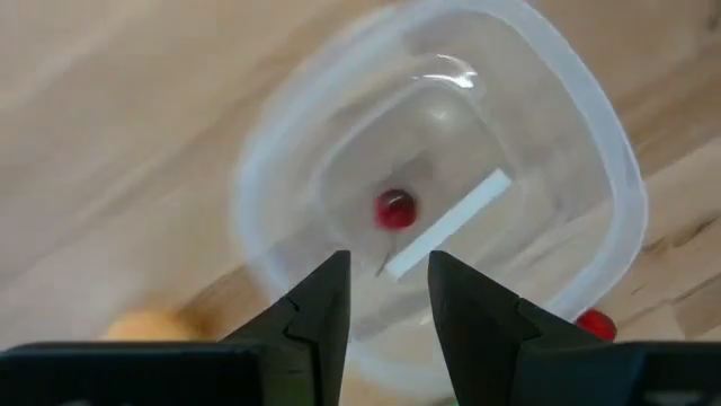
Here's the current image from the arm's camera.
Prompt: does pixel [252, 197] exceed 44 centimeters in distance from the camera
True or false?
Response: false

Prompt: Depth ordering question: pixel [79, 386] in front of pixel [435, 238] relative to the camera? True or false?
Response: true

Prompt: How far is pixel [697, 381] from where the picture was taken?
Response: 3.7 centimeters

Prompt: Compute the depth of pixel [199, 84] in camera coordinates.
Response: 19.1 centimeters

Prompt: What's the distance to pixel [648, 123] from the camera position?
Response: 20.9 centimeters

